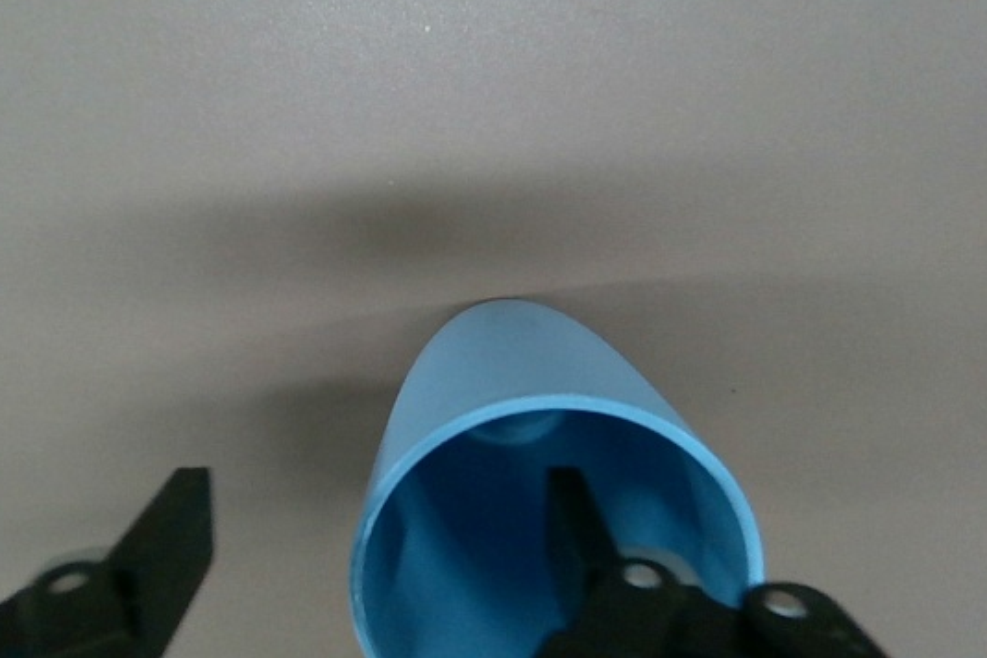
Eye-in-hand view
Relative to the gripper, how far over to the left or right is the cup at (520, 383)?
[a] left: 31 millimetres
[b] right: 31 millimetres
b
